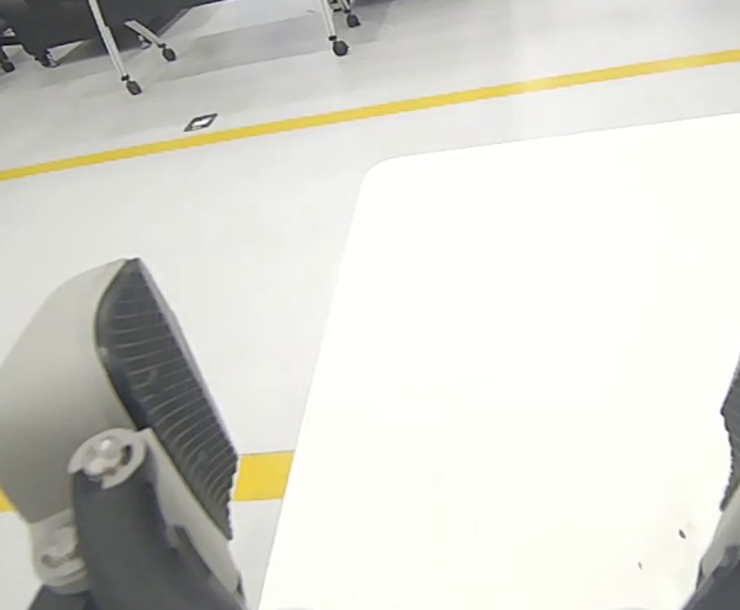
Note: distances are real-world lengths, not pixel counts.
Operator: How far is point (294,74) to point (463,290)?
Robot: 2.37 m
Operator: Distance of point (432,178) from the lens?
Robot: 0.49 m
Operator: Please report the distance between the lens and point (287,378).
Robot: 1.33 m
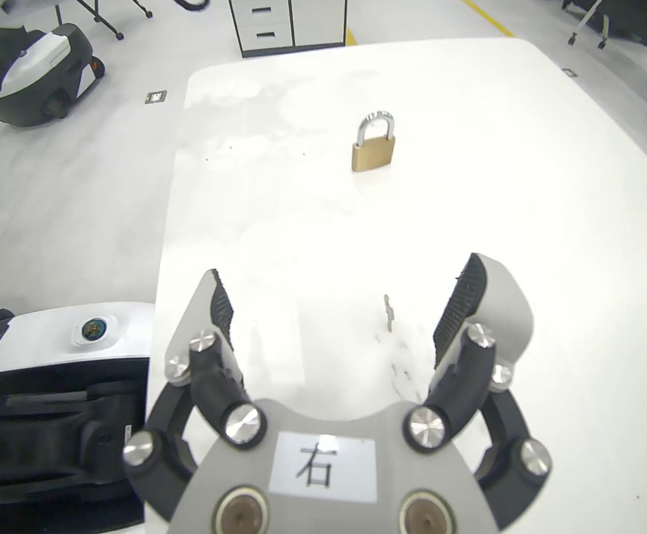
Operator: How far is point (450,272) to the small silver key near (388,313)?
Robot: 0.07 m
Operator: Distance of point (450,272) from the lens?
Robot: 0.21 m
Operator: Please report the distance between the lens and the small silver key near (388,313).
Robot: 0.20 m
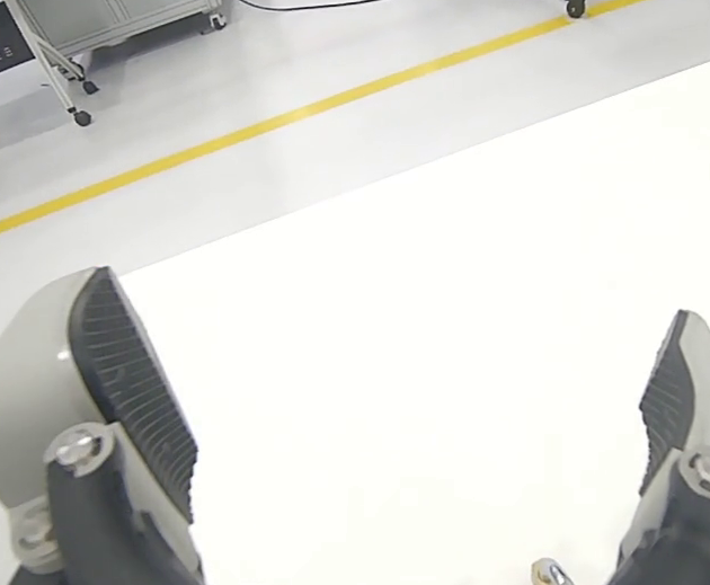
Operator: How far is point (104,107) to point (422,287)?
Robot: 2.52 m
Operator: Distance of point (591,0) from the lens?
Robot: 2.03 m
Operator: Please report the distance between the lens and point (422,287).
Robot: 0.40 m
